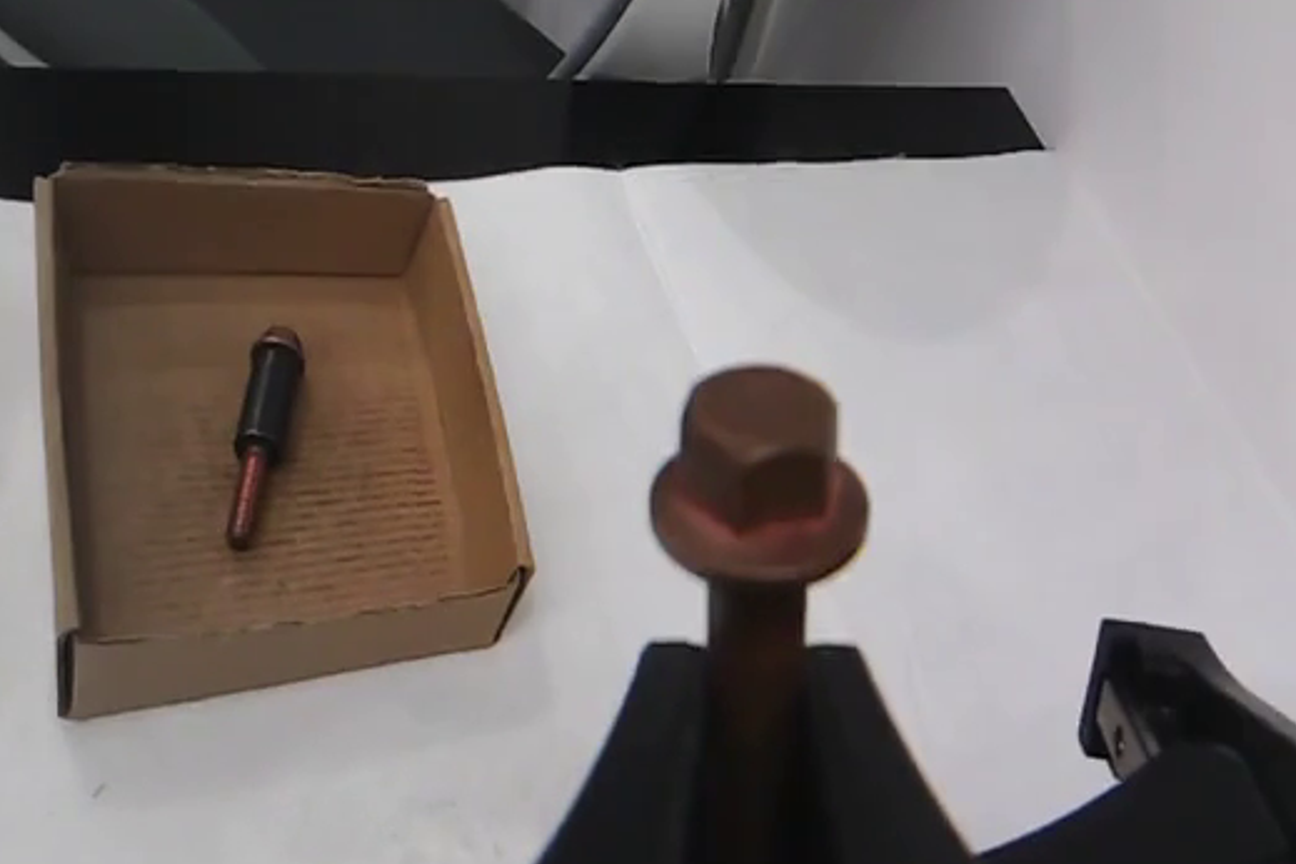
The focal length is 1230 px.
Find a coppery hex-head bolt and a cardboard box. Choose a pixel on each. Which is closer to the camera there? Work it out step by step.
Coppery hex-head bolt: pixel (755, 508), depth ≈ 9.9 cm
Cardboard box: pixel (390, 553), depth ≈ 38.8 cm
Compare the depths: 9.9 < 38.8
Closer: coppery hex-head bolt
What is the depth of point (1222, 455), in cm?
53.6
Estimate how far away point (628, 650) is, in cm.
40.0
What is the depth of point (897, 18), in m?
0.75
